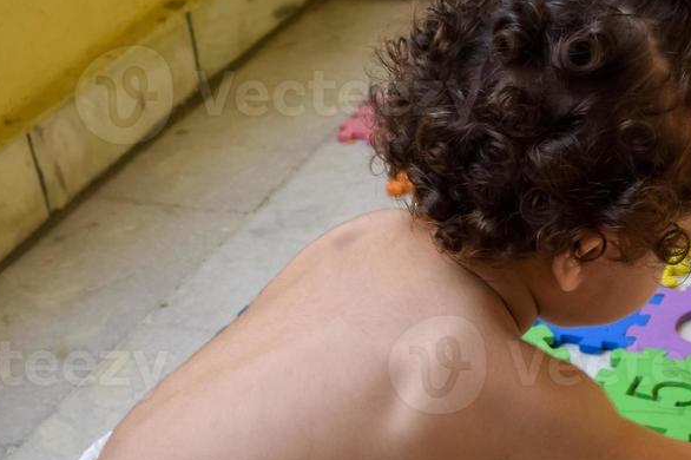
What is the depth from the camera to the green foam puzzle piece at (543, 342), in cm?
160.7
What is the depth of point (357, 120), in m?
2.07
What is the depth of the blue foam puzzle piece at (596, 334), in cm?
160.9
